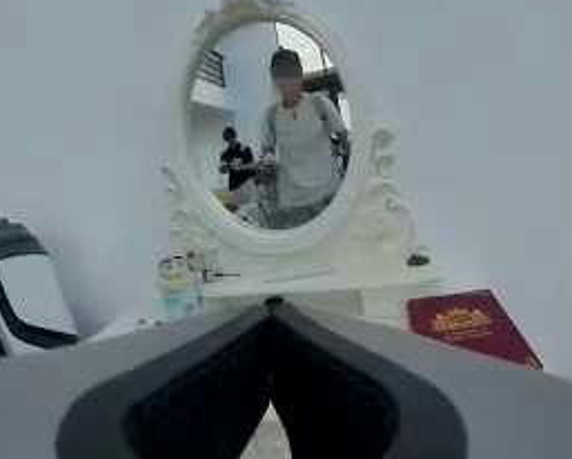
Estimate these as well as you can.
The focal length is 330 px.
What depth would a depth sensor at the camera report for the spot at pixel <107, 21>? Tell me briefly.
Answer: The spot at pixel <107, 21> lies at roughly 32.0 inches from the camera.
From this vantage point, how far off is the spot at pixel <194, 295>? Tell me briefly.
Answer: The camera sees the spot at pixel <194, 295> at a depth of 28.6 inches.
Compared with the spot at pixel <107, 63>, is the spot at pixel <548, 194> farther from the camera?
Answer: no
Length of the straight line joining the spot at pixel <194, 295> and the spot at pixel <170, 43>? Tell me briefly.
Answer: The spot at pixel <194, 295> and the spot at pixel <170, 43> are 26.1 inches apart.
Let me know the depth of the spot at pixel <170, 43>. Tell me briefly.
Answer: The spot at pixel <170, 43> is at a depth of 31.5 inches.
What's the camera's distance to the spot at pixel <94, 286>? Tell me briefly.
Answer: In this image, the depth of the spot at pixel <94, 286> is roughly 40.9 inches.
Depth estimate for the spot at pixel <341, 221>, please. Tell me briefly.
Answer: In camera coordinates, the spot at pixel <341, 221> has a depth of 32.8 inches.
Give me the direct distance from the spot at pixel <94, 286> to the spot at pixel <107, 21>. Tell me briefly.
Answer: distance from the spot at pixel <94, 286> to the spot at pixel <107, 21> is roughly 33.5 inches
